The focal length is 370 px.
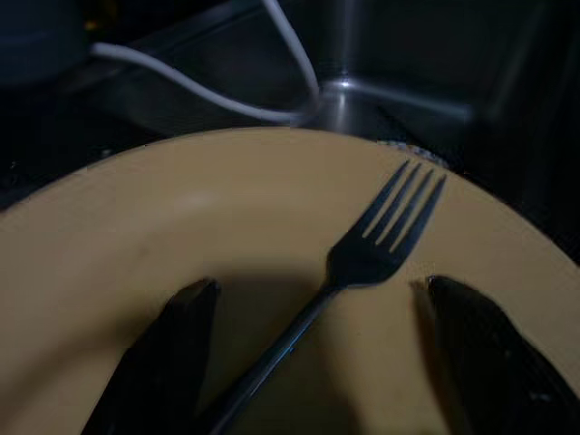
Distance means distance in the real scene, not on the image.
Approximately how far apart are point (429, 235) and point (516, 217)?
28 mm

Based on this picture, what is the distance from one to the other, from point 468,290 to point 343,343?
0.037 m

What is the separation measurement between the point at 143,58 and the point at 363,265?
0.276m

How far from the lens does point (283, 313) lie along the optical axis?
11.1 cm

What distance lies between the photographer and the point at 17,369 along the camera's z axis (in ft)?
0.320

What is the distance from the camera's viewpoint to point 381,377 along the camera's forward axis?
10.0 cm

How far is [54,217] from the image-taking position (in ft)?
0.395

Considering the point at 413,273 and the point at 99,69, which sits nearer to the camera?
the point at 413,273

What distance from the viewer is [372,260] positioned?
0.121 m

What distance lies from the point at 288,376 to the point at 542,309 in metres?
0.073

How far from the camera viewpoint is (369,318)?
0.111 m

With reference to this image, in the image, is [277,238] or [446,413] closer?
[446,413]

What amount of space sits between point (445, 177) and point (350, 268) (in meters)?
0.050

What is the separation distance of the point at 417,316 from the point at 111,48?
31.1 cm

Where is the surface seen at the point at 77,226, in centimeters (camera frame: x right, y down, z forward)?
(-7.3, 0.4, 12.4)

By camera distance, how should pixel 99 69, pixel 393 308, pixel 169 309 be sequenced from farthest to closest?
1. pixel 99 69
2. pixel 393 308
3. pixel 169 309

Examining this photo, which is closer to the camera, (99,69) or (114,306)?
(114,306)

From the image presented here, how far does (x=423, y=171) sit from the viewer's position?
136 millimetres

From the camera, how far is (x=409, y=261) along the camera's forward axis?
0.396 ft

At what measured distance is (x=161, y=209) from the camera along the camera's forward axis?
0.452 ft

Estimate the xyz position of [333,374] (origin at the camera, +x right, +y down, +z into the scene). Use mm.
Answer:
(11, 44, 100)

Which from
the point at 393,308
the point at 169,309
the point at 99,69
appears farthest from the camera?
the point at 99,69

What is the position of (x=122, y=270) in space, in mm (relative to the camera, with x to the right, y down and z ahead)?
(-58, 19, 123)
